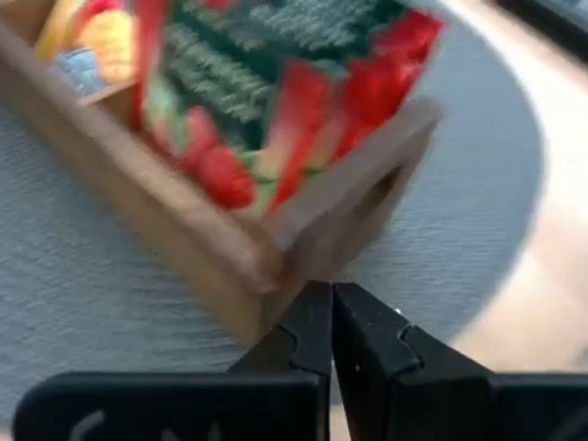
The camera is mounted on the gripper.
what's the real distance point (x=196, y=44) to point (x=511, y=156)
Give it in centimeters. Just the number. 17.3
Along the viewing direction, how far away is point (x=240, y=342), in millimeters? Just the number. 134
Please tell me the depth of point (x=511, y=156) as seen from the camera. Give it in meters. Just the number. 0.211
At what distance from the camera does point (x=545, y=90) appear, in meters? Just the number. 0.251
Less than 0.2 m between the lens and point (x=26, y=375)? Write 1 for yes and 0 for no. 1
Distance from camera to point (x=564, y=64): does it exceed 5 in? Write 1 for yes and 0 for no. 1
